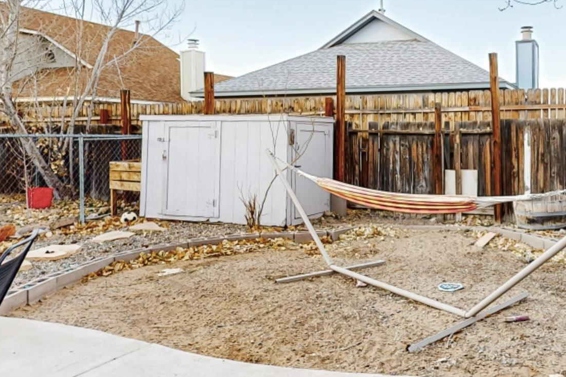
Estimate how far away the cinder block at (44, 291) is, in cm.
412.5
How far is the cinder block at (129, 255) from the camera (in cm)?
522.3
